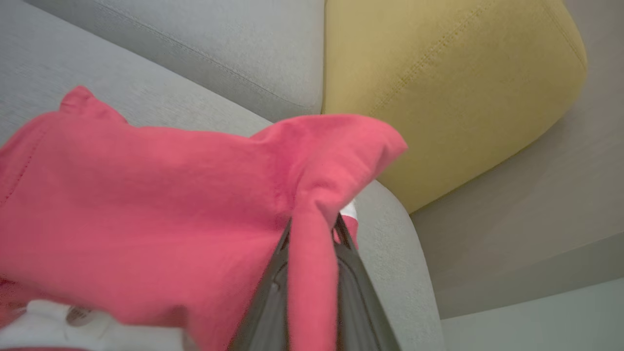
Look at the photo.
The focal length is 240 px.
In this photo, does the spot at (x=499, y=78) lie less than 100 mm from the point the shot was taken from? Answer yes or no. No
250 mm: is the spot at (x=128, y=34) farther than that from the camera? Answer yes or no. Yes
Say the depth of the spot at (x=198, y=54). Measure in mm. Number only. 372
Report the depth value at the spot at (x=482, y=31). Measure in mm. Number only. 299
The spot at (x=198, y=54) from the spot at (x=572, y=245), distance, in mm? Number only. 649
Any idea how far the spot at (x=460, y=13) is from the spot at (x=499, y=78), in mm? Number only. 102
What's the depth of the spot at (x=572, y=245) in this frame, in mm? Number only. 347
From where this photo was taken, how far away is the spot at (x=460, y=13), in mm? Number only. 307
